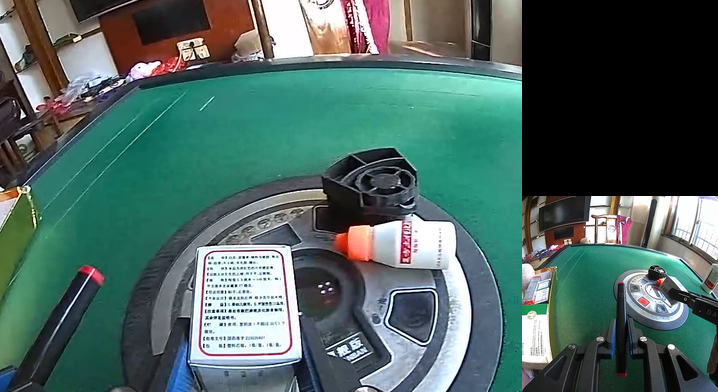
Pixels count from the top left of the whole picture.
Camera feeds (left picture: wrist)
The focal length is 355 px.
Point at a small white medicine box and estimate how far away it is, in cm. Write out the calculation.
Location: (243, 311)
Edge pixels: (190, 321), (299, 321)
Apparent span = 299 - 190 = 109 px
True span ≈ 3.4 cm
Distance = focal length × true span / apparent span = 355 × 3.4 / 109 = 11.1 cm
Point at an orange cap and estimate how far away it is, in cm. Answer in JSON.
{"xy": [358, 243], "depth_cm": 19.3}
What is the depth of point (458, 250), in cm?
19.2
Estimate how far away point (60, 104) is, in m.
2.12
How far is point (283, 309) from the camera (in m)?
0.11
